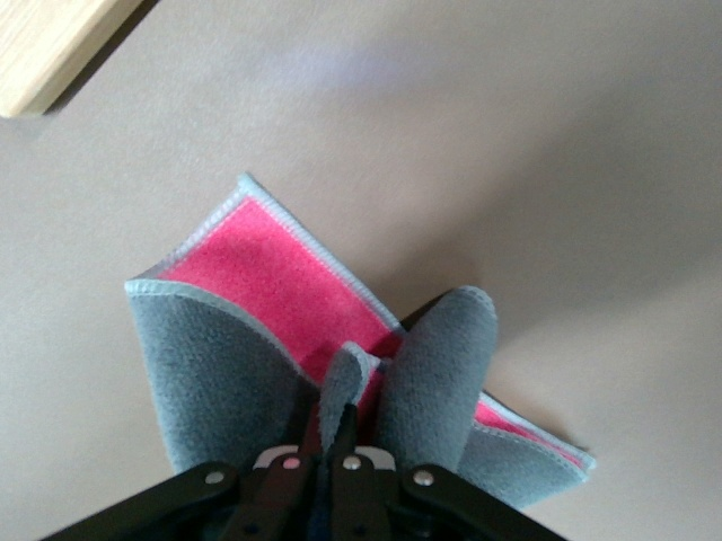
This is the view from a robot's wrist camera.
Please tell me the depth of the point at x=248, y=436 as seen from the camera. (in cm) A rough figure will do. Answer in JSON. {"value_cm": 14}
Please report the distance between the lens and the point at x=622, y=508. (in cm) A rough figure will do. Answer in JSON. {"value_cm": 25}
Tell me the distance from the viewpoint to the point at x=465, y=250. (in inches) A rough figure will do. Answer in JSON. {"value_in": 7}
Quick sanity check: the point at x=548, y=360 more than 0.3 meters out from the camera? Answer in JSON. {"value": false}
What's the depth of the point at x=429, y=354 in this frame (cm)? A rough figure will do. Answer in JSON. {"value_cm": 16}
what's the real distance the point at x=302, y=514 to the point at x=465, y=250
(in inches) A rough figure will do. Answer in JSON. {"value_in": 5}
